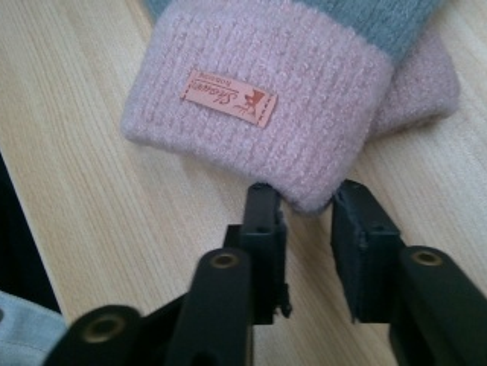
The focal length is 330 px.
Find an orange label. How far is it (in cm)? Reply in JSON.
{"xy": [230, 96], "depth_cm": 10.5}
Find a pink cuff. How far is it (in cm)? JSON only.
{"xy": [274, 115], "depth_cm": 10.5}
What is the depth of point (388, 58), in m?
0.105
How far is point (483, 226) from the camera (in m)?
0.116
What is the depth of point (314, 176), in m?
0.097
